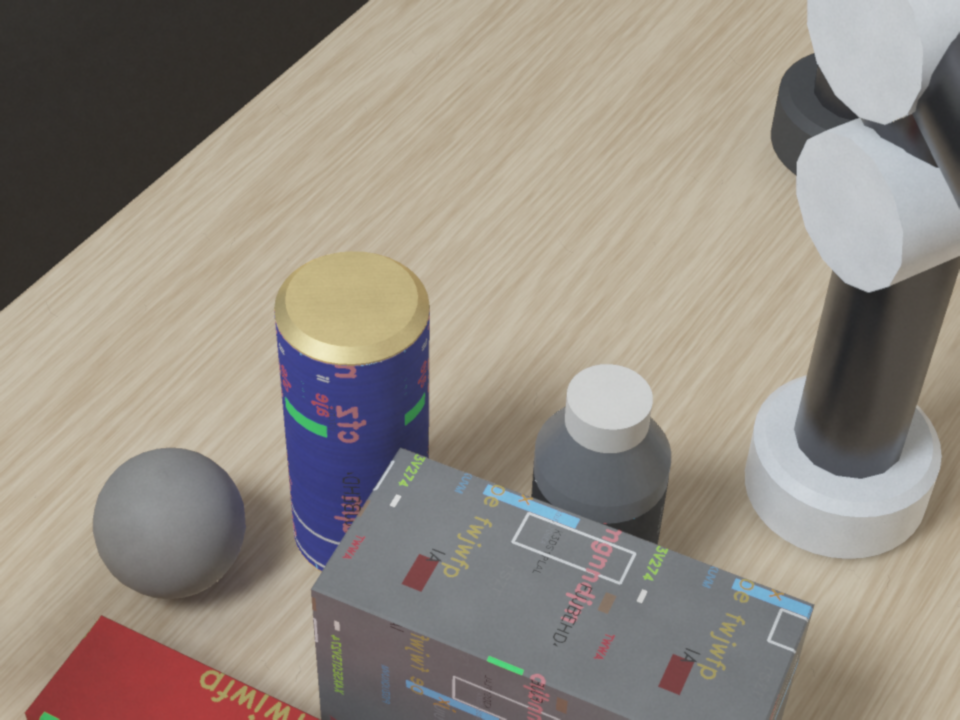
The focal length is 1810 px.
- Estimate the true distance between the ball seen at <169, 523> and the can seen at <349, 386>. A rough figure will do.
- 0.10 metres
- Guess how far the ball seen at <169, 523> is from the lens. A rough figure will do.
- 0.65 metres
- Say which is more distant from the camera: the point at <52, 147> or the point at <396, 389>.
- the point at <52, 147>
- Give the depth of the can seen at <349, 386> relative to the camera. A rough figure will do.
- 0.61 metres
